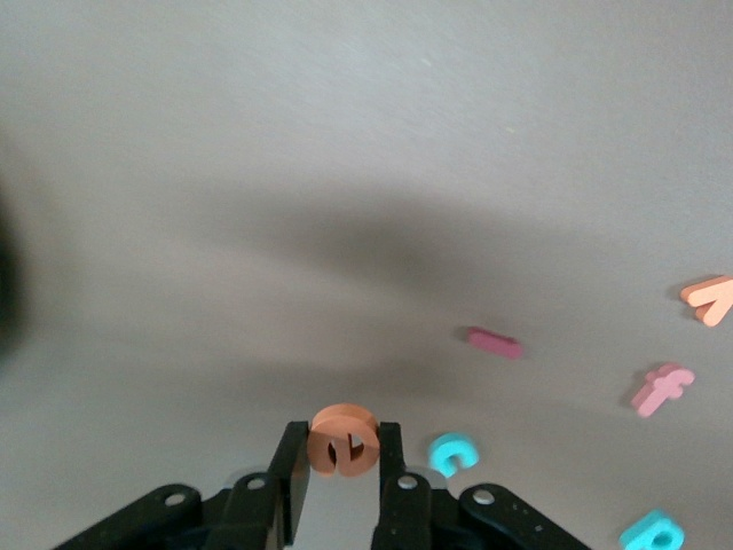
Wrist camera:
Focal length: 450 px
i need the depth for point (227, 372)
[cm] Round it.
24 cm
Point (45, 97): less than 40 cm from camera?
yes
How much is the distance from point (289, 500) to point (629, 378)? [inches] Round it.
8 in
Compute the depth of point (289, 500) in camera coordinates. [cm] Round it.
13 cm
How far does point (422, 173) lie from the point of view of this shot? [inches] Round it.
8 in
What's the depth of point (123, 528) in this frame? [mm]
98 mm
